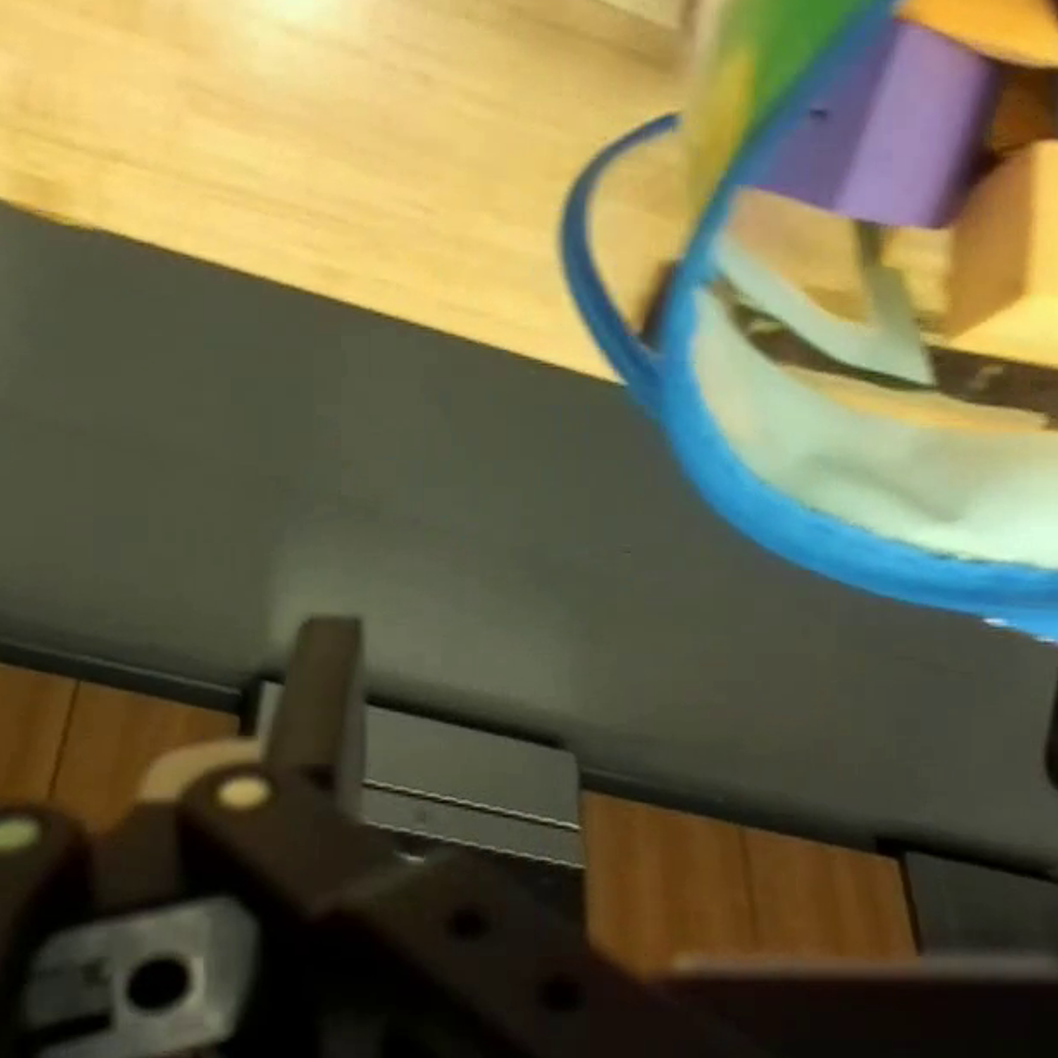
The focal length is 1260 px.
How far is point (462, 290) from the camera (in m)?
0.573
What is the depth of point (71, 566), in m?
2.428
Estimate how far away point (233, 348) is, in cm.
197.6
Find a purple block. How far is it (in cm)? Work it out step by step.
Location: (881, 152)
Endpoints: (849, 215), (928, 30)
Size in the image = √((928 − 849)² + (215 − 30)²) = 201 px
Actual size ≈ 4.2 cm
Depth = focal length × actual size / size in the image = 1260 × 4.2 / 201 = 26.3 cm
